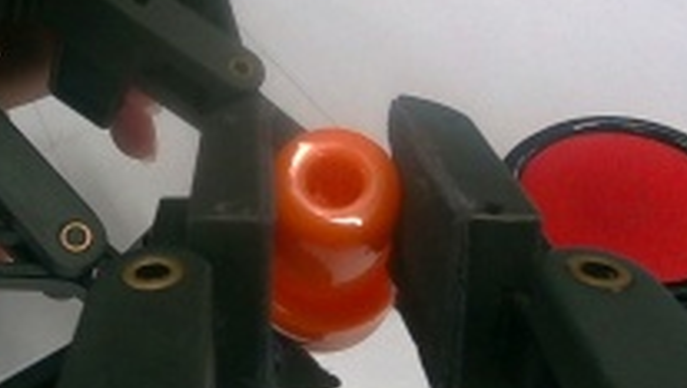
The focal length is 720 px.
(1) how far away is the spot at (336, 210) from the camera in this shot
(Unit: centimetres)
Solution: The spot at (336, 210) appears at a camera distance of 9.0 cm.
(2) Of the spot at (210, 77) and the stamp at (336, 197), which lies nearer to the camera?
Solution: When the spot at (210, 77) and the stamp at (336, 197) are compared by distance to the camera, the closer is the stamp at (336, 197).
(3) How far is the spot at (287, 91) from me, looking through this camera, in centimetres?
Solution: The spot at (287, 91) has a depth from the camera of 27.6 cm.
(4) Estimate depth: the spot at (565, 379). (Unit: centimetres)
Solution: The estimated depth of the spot at (565, 379) from the camera is 6.4 cm.
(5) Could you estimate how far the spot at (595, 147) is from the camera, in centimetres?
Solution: Measured from the camera, the spot at (595, 147) is 22.5 cm away.
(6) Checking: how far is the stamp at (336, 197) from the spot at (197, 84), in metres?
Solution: distance from the stamp at (336, 197) to the spot at (197, 84) is roughly 0.056 m
